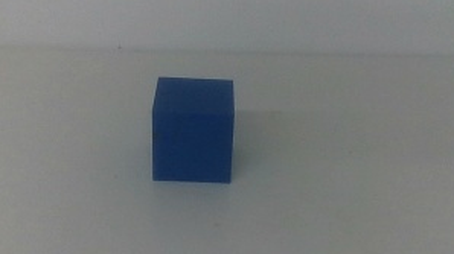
Query: Grasp planning: width of the blue cube at pixel (192, 101)? I need it in inches. Format: JSON
Result: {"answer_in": 1.9}
Query: what is distance of the blue cube at pixel (192, 101) to the camera
I need it in inches. Format: JSON
Result: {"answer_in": 16.7}
